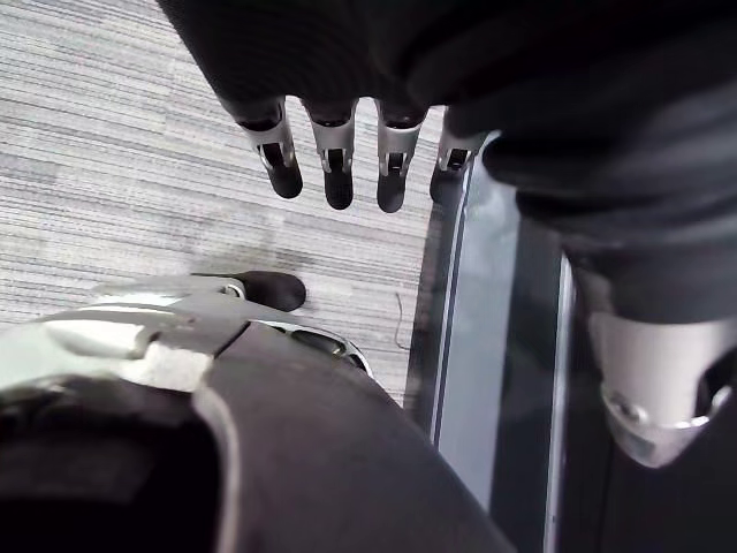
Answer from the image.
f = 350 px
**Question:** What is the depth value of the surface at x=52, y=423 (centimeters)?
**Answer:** 8.6 cm

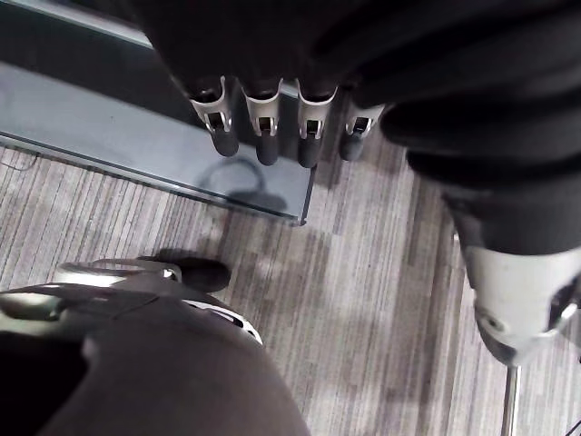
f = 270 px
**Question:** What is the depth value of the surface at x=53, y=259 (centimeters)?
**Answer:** 48.7 cm

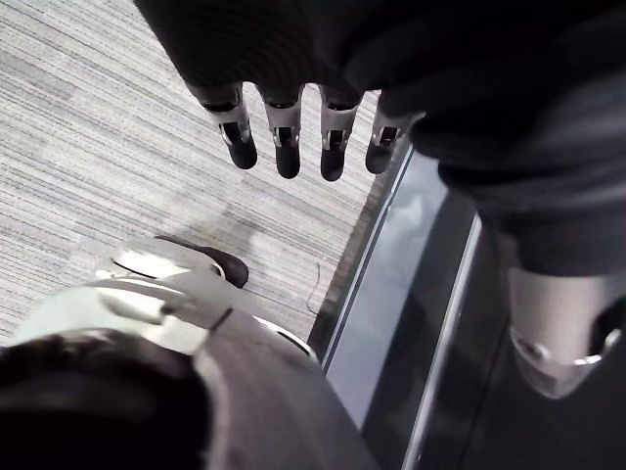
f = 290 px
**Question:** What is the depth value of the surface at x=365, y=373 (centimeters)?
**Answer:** 50.1 cm

